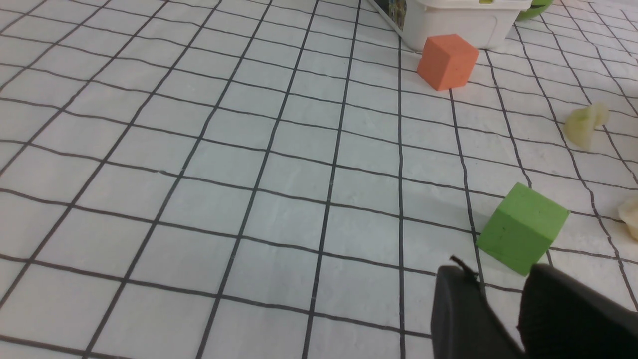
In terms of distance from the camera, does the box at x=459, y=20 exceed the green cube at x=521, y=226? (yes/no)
Yes

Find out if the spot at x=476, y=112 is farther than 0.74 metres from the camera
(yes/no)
No

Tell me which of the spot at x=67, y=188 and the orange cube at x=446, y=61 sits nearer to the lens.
The spot at x=67, y=188 is nearer the lens.

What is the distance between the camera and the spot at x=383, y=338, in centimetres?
Depth: 22.8 centimetres.

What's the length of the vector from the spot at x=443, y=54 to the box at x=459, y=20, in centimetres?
The distance is about 6.7 centimetres.

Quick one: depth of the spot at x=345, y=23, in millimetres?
Roughly 497 millimetres from the viewpoint.

